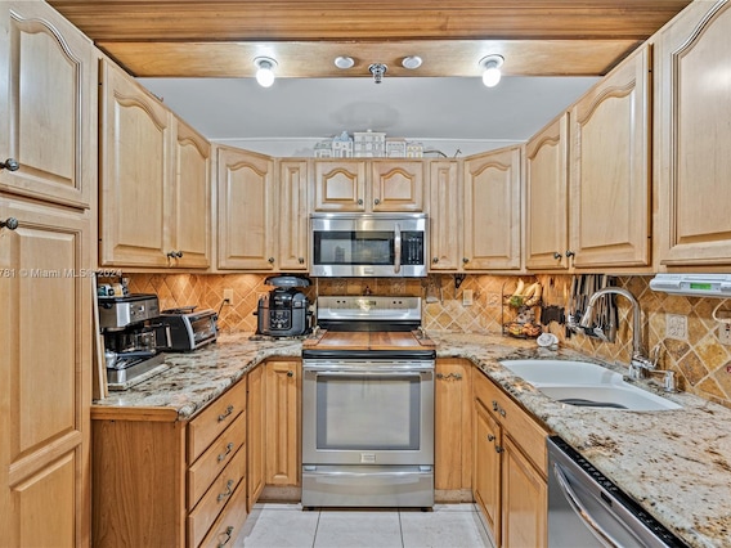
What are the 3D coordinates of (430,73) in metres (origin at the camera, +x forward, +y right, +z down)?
(1.71, 0.29, -0.89)

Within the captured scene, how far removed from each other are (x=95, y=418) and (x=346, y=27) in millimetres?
1614

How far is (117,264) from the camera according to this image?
1416mm

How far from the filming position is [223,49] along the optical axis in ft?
5.03

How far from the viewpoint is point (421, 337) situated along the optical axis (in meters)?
2.47

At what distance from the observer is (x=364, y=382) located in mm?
2152

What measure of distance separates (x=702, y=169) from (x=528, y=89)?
1.38 metres

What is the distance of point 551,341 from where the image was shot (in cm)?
222

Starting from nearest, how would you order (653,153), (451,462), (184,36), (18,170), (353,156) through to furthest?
(18,170), (653,153), (184,36), (451,462), (353,156)

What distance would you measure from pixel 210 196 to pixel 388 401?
1.58 meters

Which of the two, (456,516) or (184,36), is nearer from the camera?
(184,36)

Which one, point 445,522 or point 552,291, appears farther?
point 552,291

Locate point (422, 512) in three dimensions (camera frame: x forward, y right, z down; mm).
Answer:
(2153, 320, 1335)

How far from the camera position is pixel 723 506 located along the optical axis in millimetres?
731

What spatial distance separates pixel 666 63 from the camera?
119 cm

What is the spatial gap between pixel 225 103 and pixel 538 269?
212 centimetres

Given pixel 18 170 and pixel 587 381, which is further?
pixel 587 381

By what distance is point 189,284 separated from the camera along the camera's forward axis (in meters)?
2.71

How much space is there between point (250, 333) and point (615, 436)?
2244 mm

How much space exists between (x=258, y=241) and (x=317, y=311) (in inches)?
26.0

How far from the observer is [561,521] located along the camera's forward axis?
1.11 m

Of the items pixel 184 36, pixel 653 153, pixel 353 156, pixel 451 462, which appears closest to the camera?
pixel 653 153

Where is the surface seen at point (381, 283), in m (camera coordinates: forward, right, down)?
(2.81, 0.12, 0.07)
